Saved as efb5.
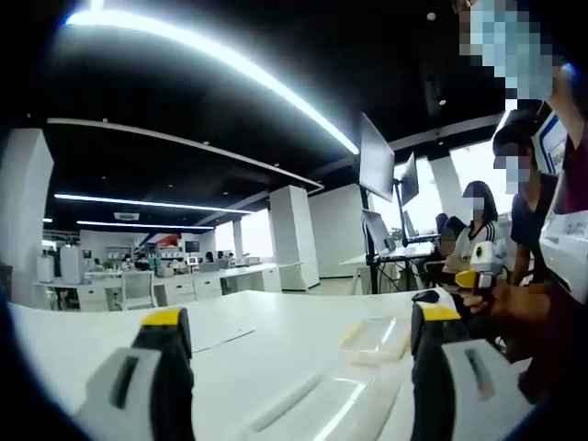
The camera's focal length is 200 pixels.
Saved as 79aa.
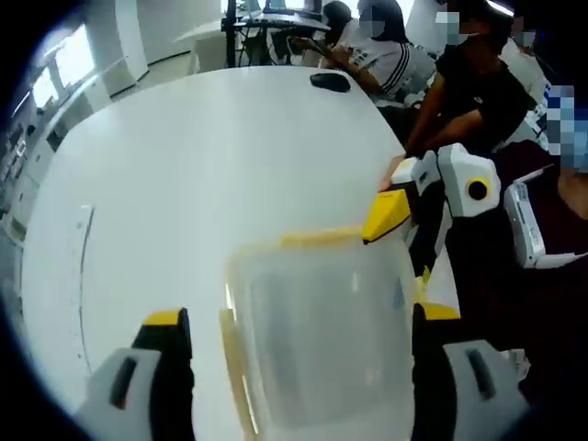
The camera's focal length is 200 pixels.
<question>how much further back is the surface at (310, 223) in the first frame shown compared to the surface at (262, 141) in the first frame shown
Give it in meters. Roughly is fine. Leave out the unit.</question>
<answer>1.9</answer>
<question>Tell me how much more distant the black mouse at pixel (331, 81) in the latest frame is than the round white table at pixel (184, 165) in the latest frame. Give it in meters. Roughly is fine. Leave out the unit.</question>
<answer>0.1</answer>
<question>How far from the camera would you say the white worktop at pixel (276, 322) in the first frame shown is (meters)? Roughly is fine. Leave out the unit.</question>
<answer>0.6</answer>
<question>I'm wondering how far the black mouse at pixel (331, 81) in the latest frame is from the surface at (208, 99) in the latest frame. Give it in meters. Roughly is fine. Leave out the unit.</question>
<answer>0.3</answer>
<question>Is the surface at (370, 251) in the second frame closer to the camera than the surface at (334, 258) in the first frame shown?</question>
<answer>Yep.</answer>
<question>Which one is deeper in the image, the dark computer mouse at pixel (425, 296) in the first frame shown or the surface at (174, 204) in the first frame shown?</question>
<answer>surface at (174, 204) in the first frame shown</answer>
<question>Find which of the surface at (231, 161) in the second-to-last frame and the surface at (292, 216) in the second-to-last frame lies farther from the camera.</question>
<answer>surface at (292, 216) in the second-to-last frame</answer>
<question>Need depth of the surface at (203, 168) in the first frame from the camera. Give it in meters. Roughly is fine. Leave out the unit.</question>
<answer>3.3</answer>
